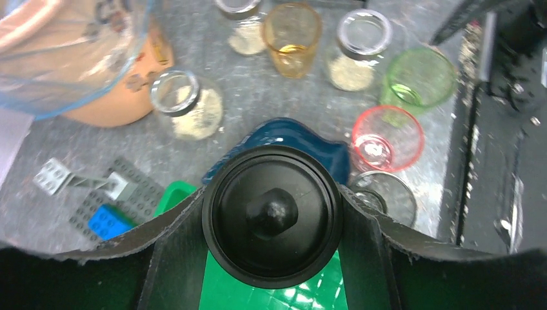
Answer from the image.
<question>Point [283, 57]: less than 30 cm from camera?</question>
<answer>no</answer>
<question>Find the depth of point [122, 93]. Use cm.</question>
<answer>38.7 cm</answer>
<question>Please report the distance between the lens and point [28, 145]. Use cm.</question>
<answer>48.9 cm</answer>
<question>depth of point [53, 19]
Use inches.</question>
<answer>10.2 in</answer>
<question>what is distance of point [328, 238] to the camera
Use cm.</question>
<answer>11.6 cm</answer>
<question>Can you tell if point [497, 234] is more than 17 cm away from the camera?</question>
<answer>yes</answer>
